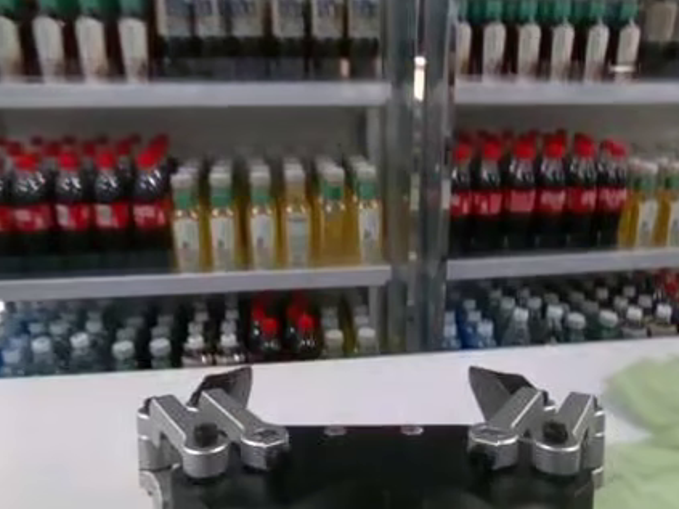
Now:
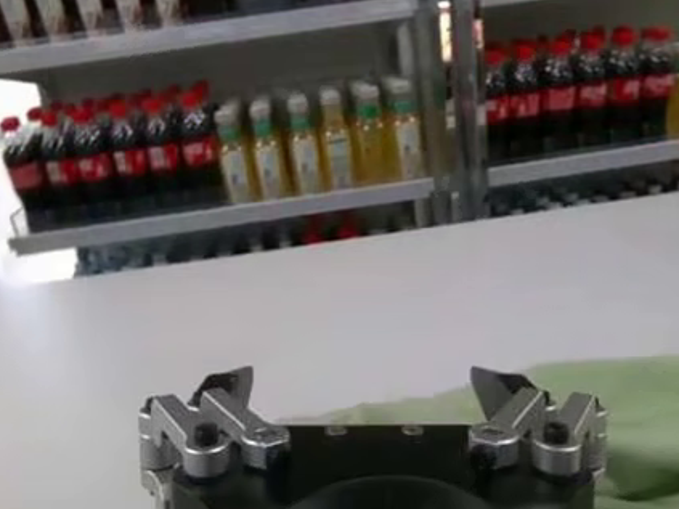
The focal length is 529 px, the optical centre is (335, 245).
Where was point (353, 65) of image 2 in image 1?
[321, 144]
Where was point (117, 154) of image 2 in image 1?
[60, 208]
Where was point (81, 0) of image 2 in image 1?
[41, 44]
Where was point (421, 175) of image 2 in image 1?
[379, 262]
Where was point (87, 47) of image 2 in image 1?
[41, 92]
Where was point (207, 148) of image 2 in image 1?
[160, 212]
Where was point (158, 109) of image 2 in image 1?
[110, 165]
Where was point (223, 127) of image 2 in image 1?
[179, 192]
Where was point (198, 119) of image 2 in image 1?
[153, 180]
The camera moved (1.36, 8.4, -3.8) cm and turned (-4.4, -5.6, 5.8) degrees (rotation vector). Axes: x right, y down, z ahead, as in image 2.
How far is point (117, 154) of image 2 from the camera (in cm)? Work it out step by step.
Match in image 1: (60, 208)
Lens distortion: small
With the camera's turn undone = (60, 208) rotated by (4.4, 5.6, -5.8) degrees = (117, 194)
Parallax in y = 194 − 154 = 40 px
Pixels from centre = 194 − 245 = -51 px
Depth = (focal length × move down − pixels from centre × move ahead) ÷ parallax = (529 × 8.4 − (-51) × (-3.8)) ÷ 40 = (4443.6 − 193.8) ÷ 40 = 4249.8 ÷ 40 = 106.2 cm
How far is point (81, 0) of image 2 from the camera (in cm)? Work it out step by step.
Match in image 1: (41, 44)
Lens distortion: small
With the camera's turn undone = (41, 44) rotated by (4.4, 5.6, -5.8) degrees = (78, 36)
Parallax in y = 36 − 0 = 36 px
Pixels from centre = 36 − 245 = -209 px
Depth = (focal length × move down − pixels from centre × move ahead) ÷ parallax = (529 × 8.4 − (-209) × (-3.8)) ÷ 36 = (4443.6 − 794.2) ÷ 36 = 3649.4 ÷ 36 = 101.4 cm
